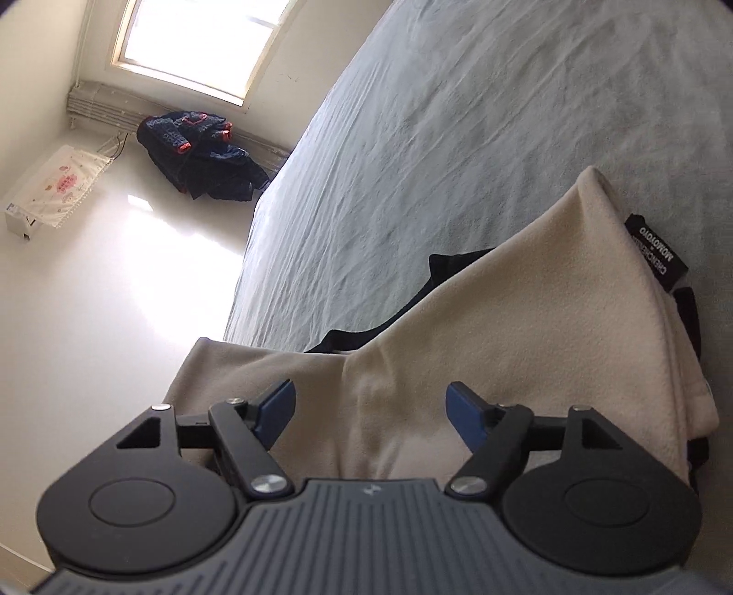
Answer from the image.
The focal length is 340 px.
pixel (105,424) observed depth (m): 1.35
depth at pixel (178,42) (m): 1.71
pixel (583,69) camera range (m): 0.16
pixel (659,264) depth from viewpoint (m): 0.11
